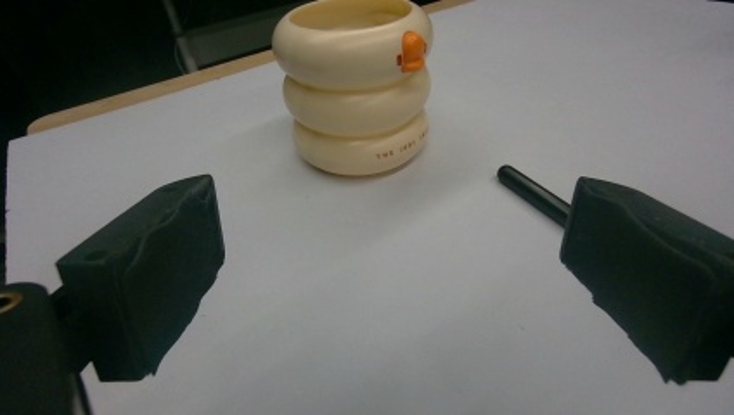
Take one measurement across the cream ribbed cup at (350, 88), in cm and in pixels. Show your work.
Real span ~ 9.7 cm
Edges: (283, 88), (430, 88)
Apparent span = 430 - 283 = 147 px
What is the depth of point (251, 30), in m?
1.687
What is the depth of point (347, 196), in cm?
25.5
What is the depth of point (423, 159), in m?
0.283
